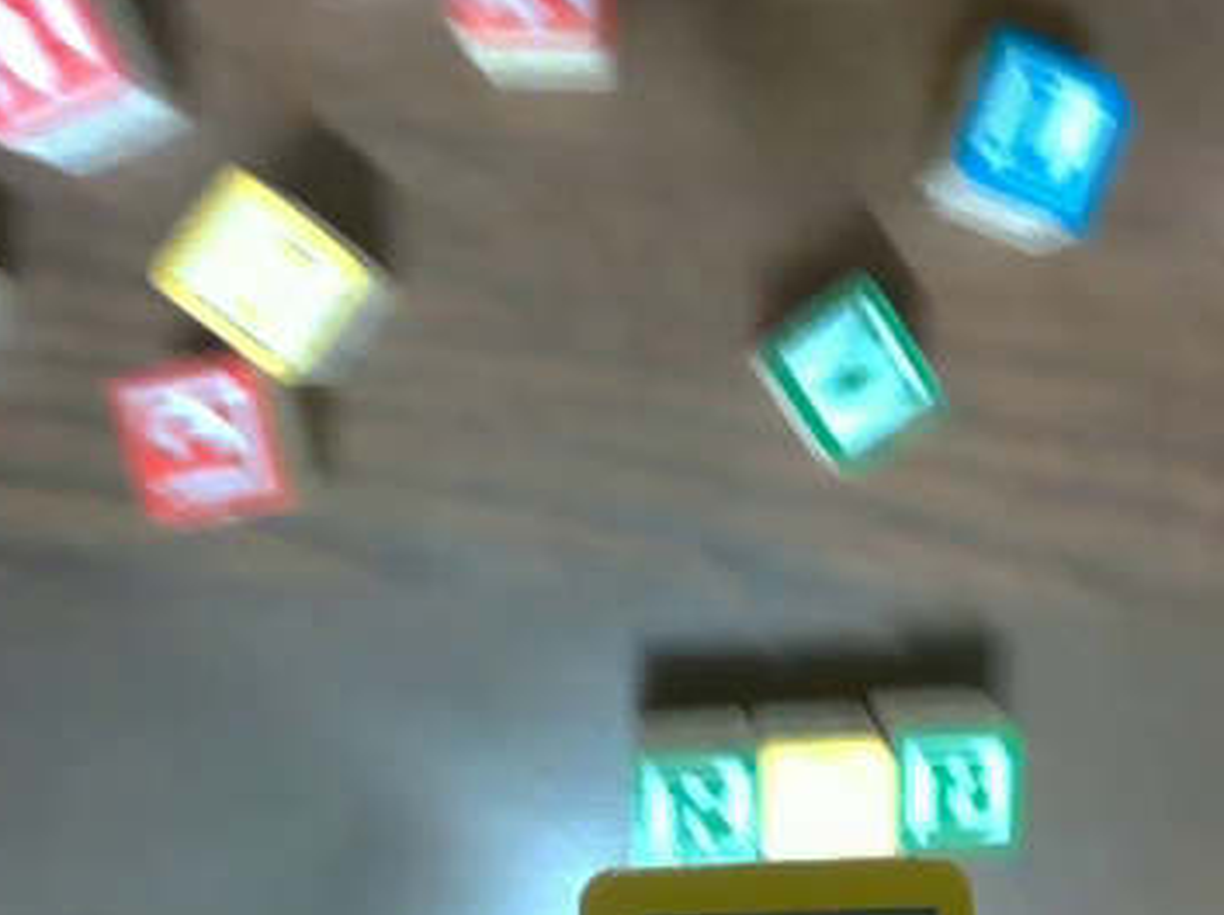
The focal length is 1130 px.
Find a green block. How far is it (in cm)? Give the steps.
Position in the image: (844, 369)
Edge pixels: (791, 420), (911, 337)
Span in the image = sqrt((911 - 791)^2 + (420 - 337)^2) = 146 px
Actual span ≈ 3.1 cm
Distance = focal length * actual span / span in the image = 1130 * 3.1 / 146 = 24.0 cm
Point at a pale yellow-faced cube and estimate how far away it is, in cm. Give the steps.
Position in the image: (258, 268)
Edge pixels: (226, 342), (317, 224)
Span in the image = sqrt((317 - 226)^2 + (342 - 224)^2) = 149 px
Actual span ≈ 3.1 cm
Distance = focal length * actual span / span in the image = 1130 * 3.1 / 149 = 23.5 cm
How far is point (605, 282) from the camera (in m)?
0.265
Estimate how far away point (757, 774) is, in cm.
26.0
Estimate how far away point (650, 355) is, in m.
0.269
